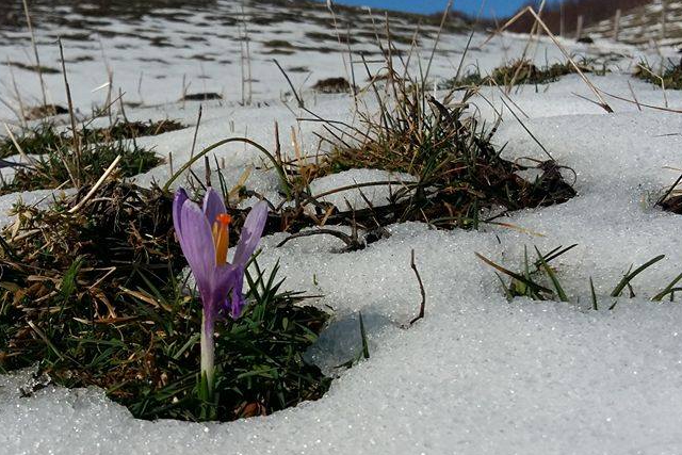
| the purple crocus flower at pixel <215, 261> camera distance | 40 cm |
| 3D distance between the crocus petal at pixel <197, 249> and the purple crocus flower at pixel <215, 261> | 1 cm |
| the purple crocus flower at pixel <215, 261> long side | 9 cm |
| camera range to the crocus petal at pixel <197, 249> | 39 cm |
